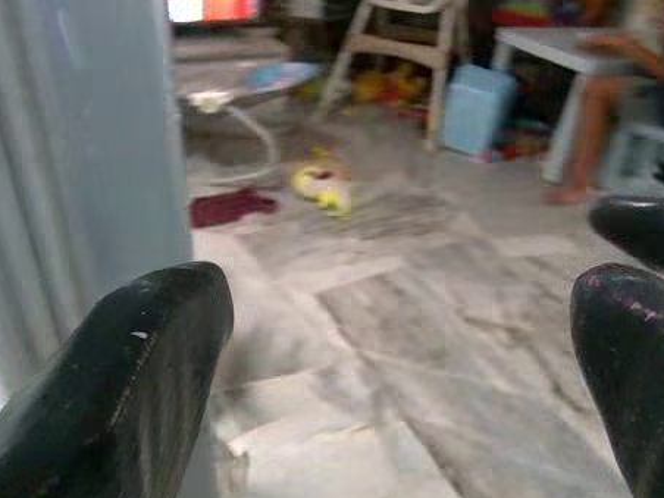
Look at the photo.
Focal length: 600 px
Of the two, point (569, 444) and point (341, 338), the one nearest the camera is point (569, 444).
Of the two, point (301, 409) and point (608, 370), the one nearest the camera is point (608, 370).
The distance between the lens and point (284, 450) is 108.2 centimeters.
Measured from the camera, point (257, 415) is 114.6 centimeters away.
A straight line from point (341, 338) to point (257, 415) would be 28.6 centimeters long.
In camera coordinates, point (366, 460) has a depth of 107.5 centimeters.
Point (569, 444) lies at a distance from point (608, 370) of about 119.7 centimeters.
